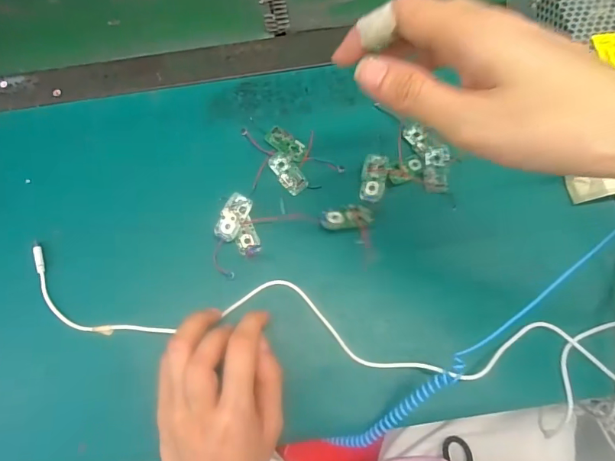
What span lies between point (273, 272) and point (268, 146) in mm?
108

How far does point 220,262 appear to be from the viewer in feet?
1.072

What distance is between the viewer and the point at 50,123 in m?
0.348

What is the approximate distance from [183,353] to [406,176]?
0.224 m

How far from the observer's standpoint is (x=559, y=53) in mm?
184

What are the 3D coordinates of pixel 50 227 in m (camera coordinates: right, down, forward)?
(-0.212, -0.003, 0.323)

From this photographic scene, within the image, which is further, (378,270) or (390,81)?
(378,270)

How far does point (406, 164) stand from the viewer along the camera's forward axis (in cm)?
36.9

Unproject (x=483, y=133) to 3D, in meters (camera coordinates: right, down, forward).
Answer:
(0.072, -0.041, 0.194)

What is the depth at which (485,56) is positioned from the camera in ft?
0.620

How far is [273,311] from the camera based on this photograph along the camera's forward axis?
0.323 m

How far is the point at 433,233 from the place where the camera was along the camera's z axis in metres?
0.359

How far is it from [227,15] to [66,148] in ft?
0.648

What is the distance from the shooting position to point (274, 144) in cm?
36.4

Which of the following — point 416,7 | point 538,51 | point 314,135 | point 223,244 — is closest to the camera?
point 538,51

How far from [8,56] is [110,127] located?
133mm

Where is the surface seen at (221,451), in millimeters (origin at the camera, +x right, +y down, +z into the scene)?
(-53, 131, 248)

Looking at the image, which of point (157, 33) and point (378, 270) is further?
point (157, 33)

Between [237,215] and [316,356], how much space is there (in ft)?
0.401

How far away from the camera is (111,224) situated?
33.5 centimetres

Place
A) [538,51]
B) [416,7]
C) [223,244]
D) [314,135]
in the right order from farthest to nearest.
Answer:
[314,135]
[223,244]
[416,7]
[538,51]

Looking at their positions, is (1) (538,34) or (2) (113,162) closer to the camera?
(1) (538,34)

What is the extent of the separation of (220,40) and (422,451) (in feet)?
1.588
